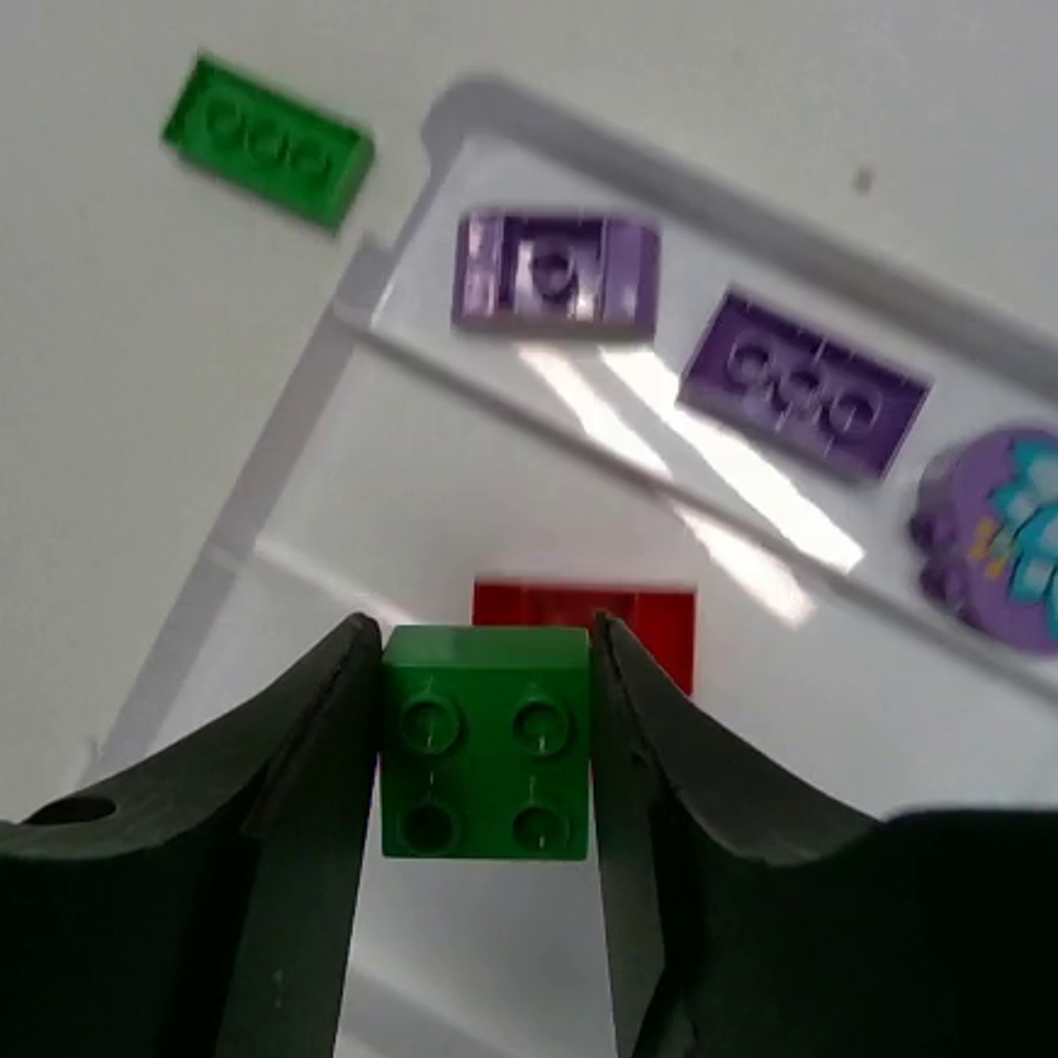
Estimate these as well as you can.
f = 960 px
Query: Against the green brick at 232,127, is the green lego at 487,726 nearer to or farther from the camera? Pick closer or farther.
a) closer
b) farther
Result: a
Query: Looking at the green lego at 487,726, would the small red lego at 660,614 have to come closer to the camera or go farther from it to end up there?
a) farther
b) closer
Result: b
Query: Is the green brick at 232,127 more than 5 centimetres wide from edge to edge?
a) No
b) Yes
Result: a
Query: right or left: to end up in the horizontal centre of the frame, which way does the green brick at 232,127 move?
a) left
b) right
Result: b
Query: In the image, going from the green brick at 232,127 to the green lego at 487,726, is the direction up or down?
a) down
b) up
Result: a
Query: For reaching the small red lego at 660,614, does the green brick at 232,127 go up or down in the picture?
a) down
b) up
Result: a
